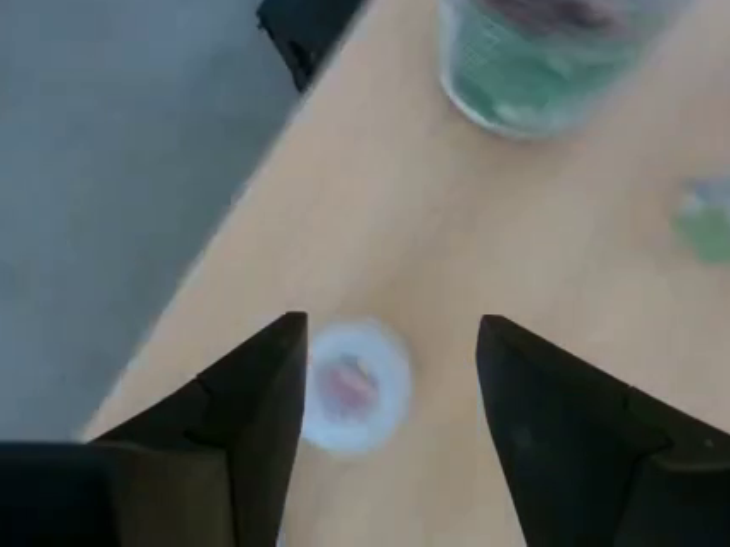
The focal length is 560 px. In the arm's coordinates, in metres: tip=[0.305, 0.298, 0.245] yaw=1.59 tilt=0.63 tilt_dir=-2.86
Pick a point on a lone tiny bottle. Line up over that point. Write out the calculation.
Lone tiny bottle: pixel (353, 385)
Going straight down, the gripper lands at: (421, 363)
Error right in the image ≈ -0.024 m
Error up in the image ≈ -0.008 m
Image right, in the arm's axes = (cos(yaw), sin(yaw)) = (cos(1.59), sin(1.59)) = (-0.019, 1.000)
Image up, in the arm's axes = (-sin(yaw), cos(yaw)) = (-1.000, -0.019)
Move = error right × image right + error up × image up = -0.024 × (-0.019, 1.000) + (-0.008) × (-1.000, -0.019) = (0.008, -0.024) m
New position = tip + move = (0.305, 0.298) + (0.008, -0.024) = (0.313, 0.274) m
Length of the move = √(0.008² + (-0.024)²) = 0.025 m
Lined up already (within 0.02 m)? 0.025 ≥ 0.02, so no
